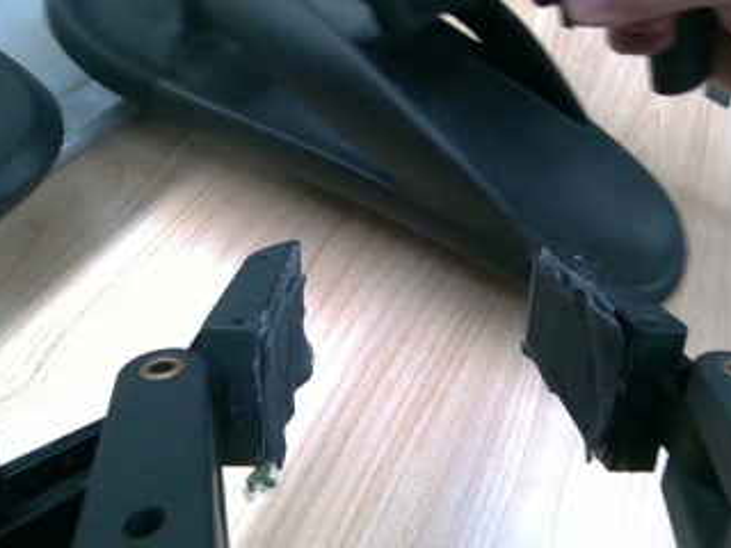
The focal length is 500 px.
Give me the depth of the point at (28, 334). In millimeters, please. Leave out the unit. 174
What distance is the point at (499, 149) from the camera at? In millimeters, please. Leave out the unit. 210
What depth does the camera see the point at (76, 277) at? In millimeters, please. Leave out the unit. 188
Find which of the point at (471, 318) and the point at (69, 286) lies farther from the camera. point at (471, 318)
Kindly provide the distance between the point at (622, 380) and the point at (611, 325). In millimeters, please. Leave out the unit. 9
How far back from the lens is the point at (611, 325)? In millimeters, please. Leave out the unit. 77
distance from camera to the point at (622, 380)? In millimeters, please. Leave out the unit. 76
